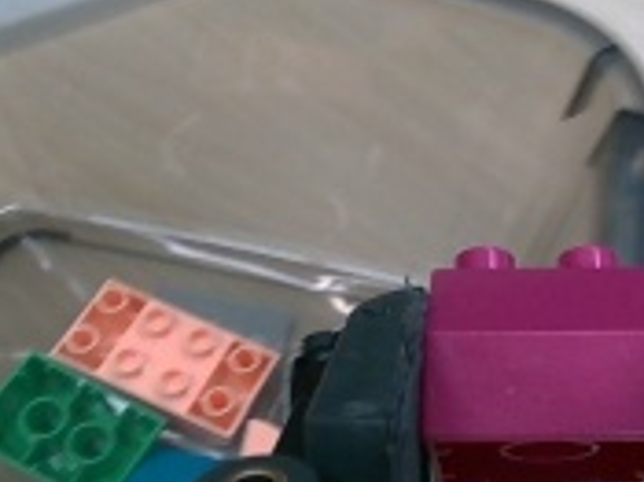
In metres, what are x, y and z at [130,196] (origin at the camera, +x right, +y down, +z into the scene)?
(-0.072, -0.016, 0.335)

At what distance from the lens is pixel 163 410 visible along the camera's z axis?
0.856 ft

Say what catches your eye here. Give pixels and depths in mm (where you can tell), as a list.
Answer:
- salmon brick (163, 351): 271 mm
- magenta brick (550, 369): 89 mm
- green brick (60, 424): 253 mm
- clear bin (255, 97)

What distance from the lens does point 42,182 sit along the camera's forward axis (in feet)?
1.110

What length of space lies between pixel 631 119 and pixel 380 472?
14.6 centimetres

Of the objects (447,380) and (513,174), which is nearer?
(447,380)

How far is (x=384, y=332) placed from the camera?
90 millimetres

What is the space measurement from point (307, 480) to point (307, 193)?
0.258 metres

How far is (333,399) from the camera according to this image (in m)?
0.076

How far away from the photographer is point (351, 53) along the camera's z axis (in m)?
0.248

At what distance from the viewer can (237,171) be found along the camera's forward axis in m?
0.330

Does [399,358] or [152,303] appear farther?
[152,303]

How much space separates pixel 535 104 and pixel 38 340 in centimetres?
18.9

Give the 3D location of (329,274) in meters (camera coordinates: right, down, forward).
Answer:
(0.004, 0.013, 0.312)

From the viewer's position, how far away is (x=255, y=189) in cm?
33.5

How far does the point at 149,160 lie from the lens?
0.344 metres

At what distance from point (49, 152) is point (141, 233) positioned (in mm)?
56

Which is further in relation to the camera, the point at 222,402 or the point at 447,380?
the point at 222,402
